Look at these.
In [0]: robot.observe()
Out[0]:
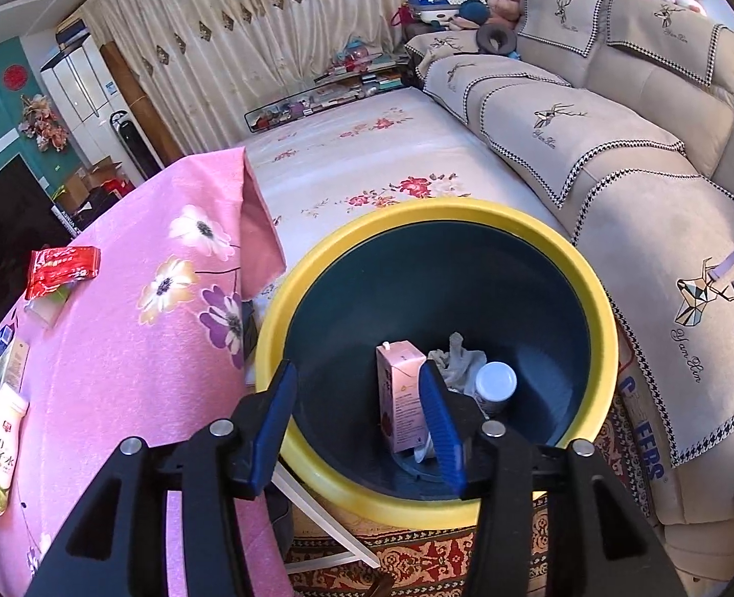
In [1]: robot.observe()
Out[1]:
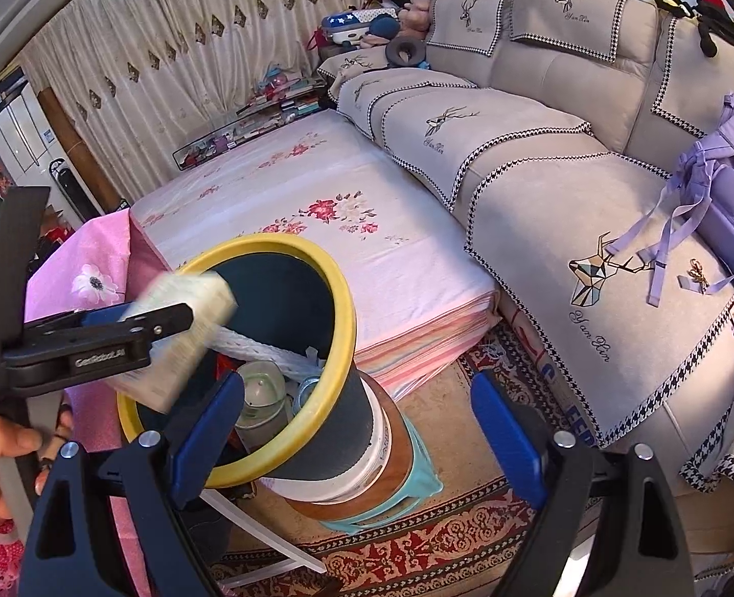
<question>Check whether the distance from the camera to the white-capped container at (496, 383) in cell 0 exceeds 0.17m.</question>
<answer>yes</answer>
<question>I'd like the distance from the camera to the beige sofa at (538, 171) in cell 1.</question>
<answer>roughly 0.602m</answer>
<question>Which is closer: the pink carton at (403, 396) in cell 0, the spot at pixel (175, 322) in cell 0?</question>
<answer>the spot at pixel (175, 322) in cell 0</answer>
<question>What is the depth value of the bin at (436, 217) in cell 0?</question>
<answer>roughly 0.252m</answer>
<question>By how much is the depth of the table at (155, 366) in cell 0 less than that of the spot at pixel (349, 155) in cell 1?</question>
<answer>1.270m</answer>
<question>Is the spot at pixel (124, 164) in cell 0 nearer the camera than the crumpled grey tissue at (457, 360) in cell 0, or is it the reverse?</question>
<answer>the crumpled grey tissue at (457, 360) in cell 0</answer>
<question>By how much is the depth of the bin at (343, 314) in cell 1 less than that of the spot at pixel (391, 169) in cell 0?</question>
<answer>1.001m</answer>
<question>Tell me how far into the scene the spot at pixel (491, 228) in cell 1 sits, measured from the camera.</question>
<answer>roughly 0.669m</answer>
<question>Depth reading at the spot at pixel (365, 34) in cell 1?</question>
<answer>roughly 1.508m</answer>
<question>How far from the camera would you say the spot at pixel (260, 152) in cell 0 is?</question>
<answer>roughly 1.776m</answer>
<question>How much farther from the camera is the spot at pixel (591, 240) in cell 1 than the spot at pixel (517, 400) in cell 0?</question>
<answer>0.152m</answer>
